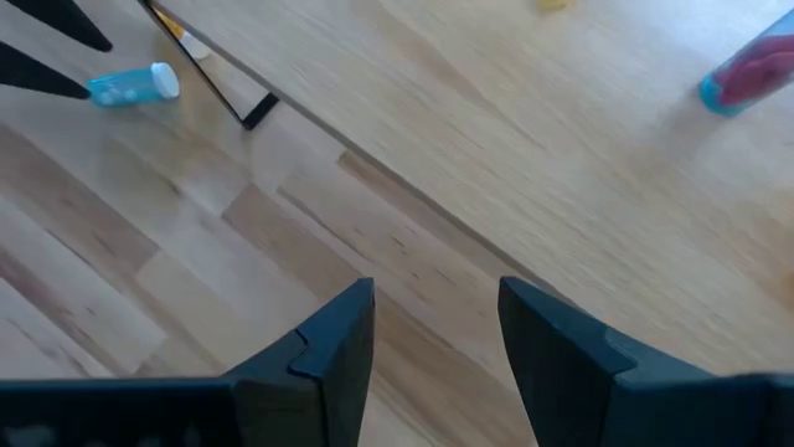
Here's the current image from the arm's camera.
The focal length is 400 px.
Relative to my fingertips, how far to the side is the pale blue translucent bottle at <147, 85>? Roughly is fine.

For the pale blue translucent bottle at <147, 85>: 9 inches to the left.

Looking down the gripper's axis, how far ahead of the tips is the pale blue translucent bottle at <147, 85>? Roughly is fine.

10 inches from the fingertips.

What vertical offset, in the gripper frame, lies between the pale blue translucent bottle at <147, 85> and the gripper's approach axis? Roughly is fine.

The pale blue translucent bottle at <147, 85> is 2 inches up.

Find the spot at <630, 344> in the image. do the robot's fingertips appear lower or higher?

The robot's fingertips are higher in the image.

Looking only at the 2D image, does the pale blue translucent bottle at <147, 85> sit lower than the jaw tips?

No.

